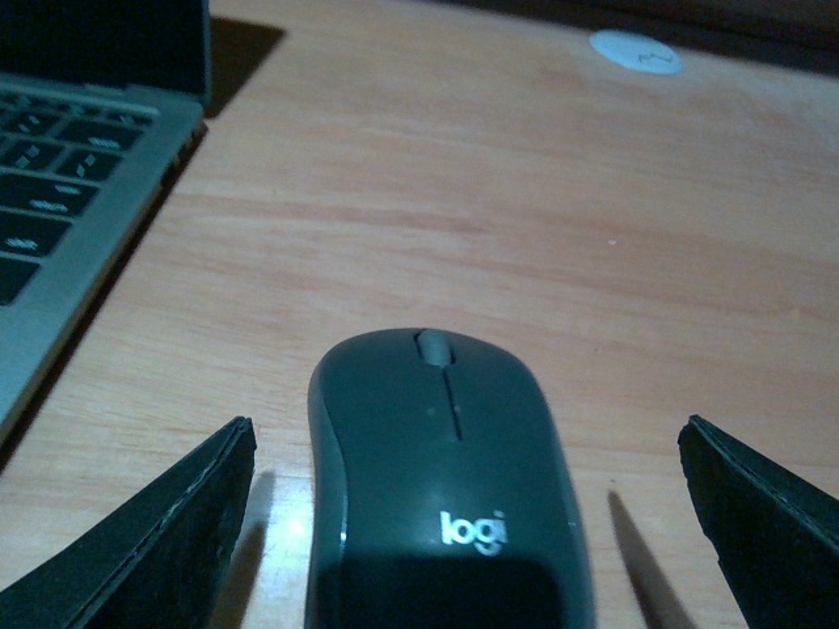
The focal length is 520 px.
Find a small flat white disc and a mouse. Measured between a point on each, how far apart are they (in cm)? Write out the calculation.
Small flat white disc: at (636, 50), depth ≈ 37.5 cm
Mouse: at (446, 486), depth ≈ 9.4 cm
Gap in the image plane ≈ 27.3 cm
Depth gap = 37.5 − 9.4 = 28.1 cm
Straight-line distance = √(gap in the image plane² + depth gap²) = √(27.3² + 28.1²) = 39.2 cm
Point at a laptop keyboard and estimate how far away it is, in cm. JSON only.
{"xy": [59, 211], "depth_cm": 16.2}
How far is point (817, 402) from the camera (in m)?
0.179
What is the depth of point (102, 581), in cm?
6.2
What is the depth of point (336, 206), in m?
0.209
